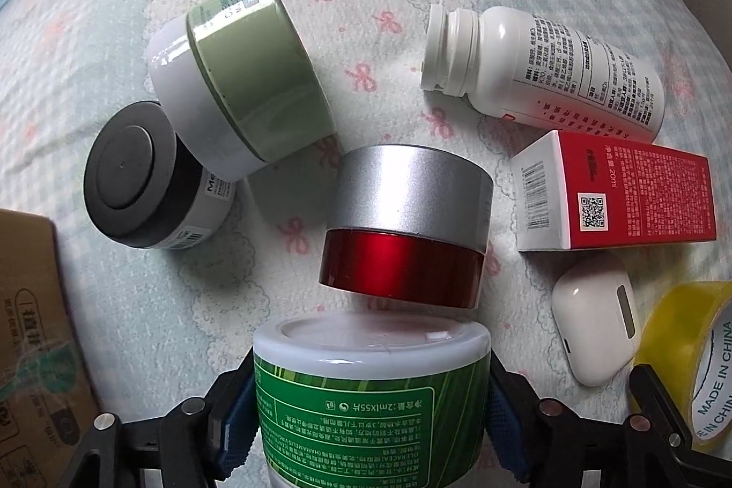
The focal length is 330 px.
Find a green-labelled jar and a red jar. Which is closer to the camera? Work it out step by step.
Green-labelled jar: pixel (368, 427), depth ≈ 6.0 cm
Red jar: pixel (405, 234), depth ≈ 8.3 cm
Comparison: 6.0 < 8.3
Closer: green-labelled jar
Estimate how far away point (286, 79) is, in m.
0.078
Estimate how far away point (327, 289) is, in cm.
12.6
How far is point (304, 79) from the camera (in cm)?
8.0
